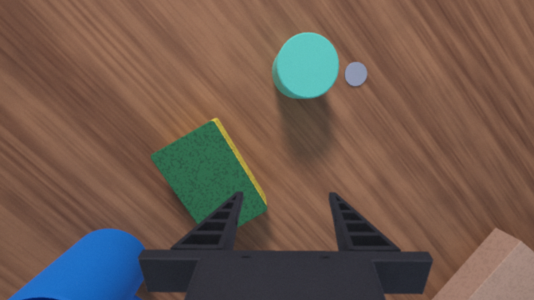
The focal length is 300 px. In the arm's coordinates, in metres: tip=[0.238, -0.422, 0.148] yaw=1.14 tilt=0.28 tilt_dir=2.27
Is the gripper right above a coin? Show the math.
Coin: pixel (355, 73)
Where the gripper would land: (273, 160)
Error right in the image ≈ 0.081 m
Error up in the image ≈ 0.085 m
Image right, in the arm's axes = (cos(yaw), sin(yaw)) = (cos(1.14), sin(1.14)) = (0.418, 0.909)
Image up, in the arm's axes = (-sin(yaw), cos(yaw)) = (-0.909, 0.418)
Move = error right × image right + error up × image up = 0.081 × (0.418, 0.909) + 0.085 × (-0.909, 0.418) = (-0.043, 0.109) m
Target = tip + move = (0.238, -0.422) + (-0.043, 0.109) = (0.195, -0.313) m
Distance to move = √((-0.043)² + 0.109²) = 0.117 m
Lined up (within 0.02 m)? 0.117 ≥ 0.02, so no
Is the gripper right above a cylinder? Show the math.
Cylinder: pixel (305, 66)
Where the gripper would land: (273, 160)
Error right in the image ≈ 0.021 m
Error up in the image ≈ 0.086 m
Image right, in the arm's axes = (cos(yaw), sin(yaw)) = (cos(1.14), sin(1.14)) = (0.418, 0.909)
Image up, in the arm's axes = (-sin(yaw), cos(yaw)) = (-0.909, 0.418)
Move = error right × image right + error up × image up = 0.021 × (0.418, 0.909) + 0.086 × (-0.909, 0.418) = (-0.069, 0.055) m
Target = tip + move = (0.238, -0.422) + (-0.069, 0.055) = (0.169, -0.367) m
Distance to move = √((-0.069)² + 0.055²) = 0.088 m
Lined up (within 0.02 m)? 0.088 ≥ 0.02, so no
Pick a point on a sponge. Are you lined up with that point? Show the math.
Sponge: pixel (209, 173)
Where the gripper would land: (273, 160)
Error right in the image ≈ -0.059 m
Error up in the image ≈ -0.002 m
Image right, in the arm's axes = (cos(yaw), sin(yaw)) = (cos(1.14), sin(1.14)) = (0.418, 0.909)
Image up, in the arm's axes = (-sin(yaw), cos(yaw)) = (-0.909, 0.418)
Move = error right × image right + error up × image up = -0.059 × (0.418, 0.909) + (-0.002) × (-0.909, 0.418) = (-0.023, -0.054) m
Target = tip + move = (0.238, -0.422) + (-0.023, -0.054) = (0.215, -0.476) m
Distance to move = √((-0.023)² + (-0.054)²) = 0.059 m
Lined up (within 0.02 m)? 0.059 ≥ 0.02, so no
